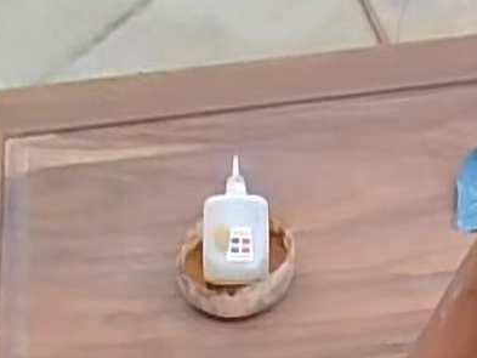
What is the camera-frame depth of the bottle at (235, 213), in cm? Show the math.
Opposite edges: (234, 156), (233, 286)
Physical size parallel to the image plane ≈ 10.8 cm
Size in the image = √((234 − 233)² + (286 − 156)²) = 130 px
Focal length ≈ 880 px
Depth = focal length × physical size / size in the image = 880 × 10.8 / 130 = 73.1 cm
